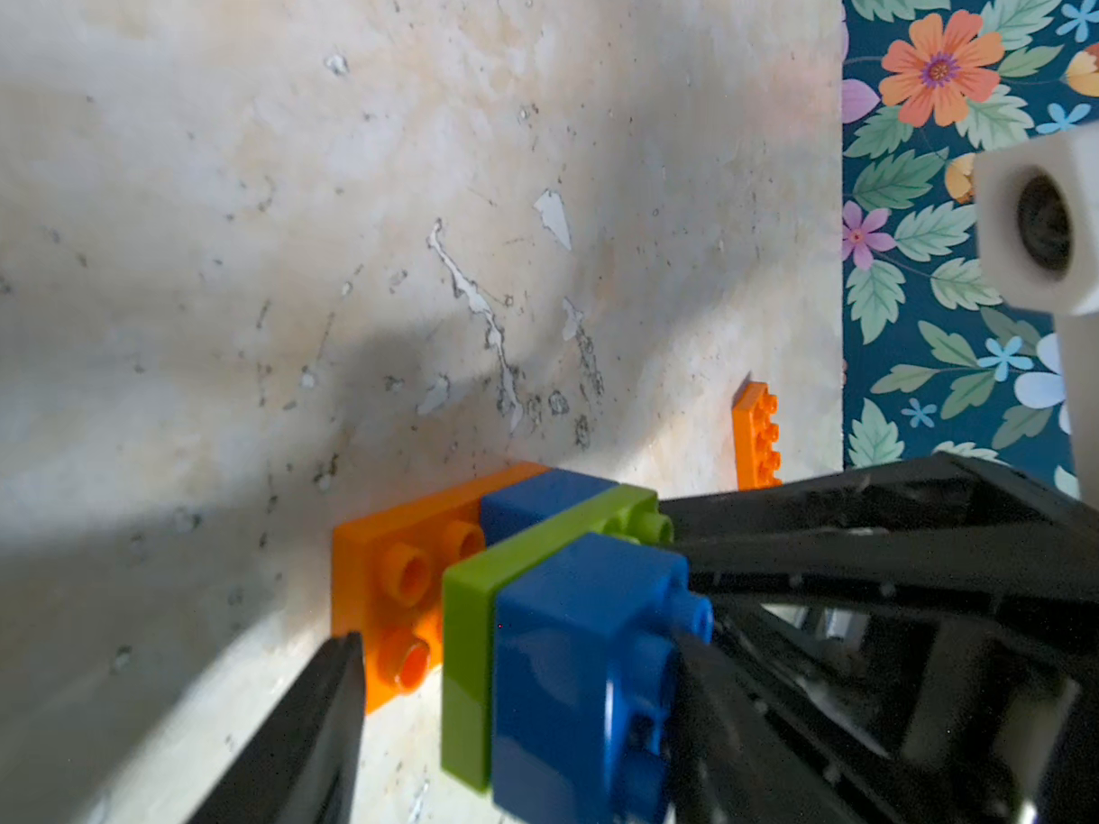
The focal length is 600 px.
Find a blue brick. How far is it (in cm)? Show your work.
Position in the image: (587, 618)
Edge pixels: (494, 671), (668, 715)
Apparent span = √((668 − 494)² + (715 − 671)²) = 179 px
Physical span ≈ 2.4 cm
Distance from the camera = focal length × physical span ÷ apparent span = 600 × 2.4 ÷ 179 = 8.0 cm
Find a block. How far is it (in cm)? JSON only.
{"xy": [395, 550], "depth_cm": 11.1}
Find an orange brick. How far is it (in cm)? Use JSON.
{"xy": [755, 407], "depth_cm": 30.8}
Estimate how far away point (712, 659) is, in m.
0.084
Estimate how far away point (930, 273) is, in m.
0.590
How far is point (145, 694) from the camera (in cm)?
8.8
